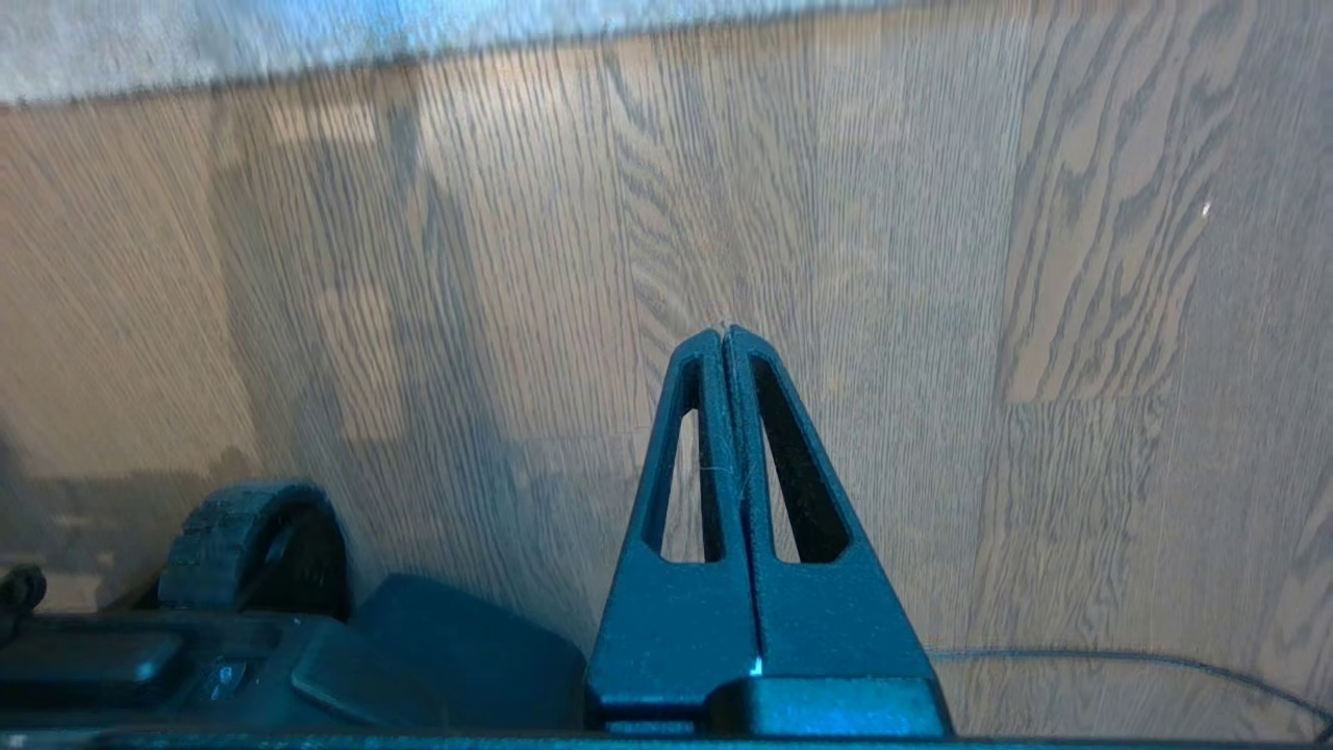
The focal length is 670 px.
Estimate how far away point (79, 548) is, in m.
0.581
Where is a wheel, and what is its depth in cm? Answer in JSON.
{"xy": [256, 558], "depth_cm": 45.2}
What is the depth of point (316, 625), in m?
0.376
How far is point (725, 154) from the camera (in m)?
0.423
